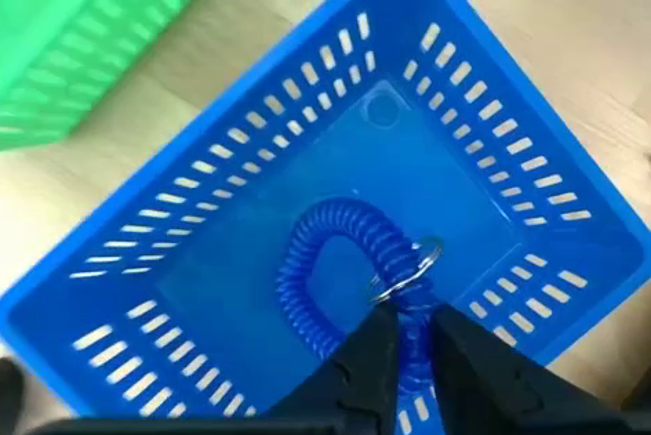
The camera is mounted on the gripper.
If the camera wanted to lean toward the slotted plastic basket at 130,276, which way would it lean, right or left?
Left
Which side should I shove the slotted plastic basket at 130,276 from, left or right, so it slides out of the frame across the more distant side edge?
Left
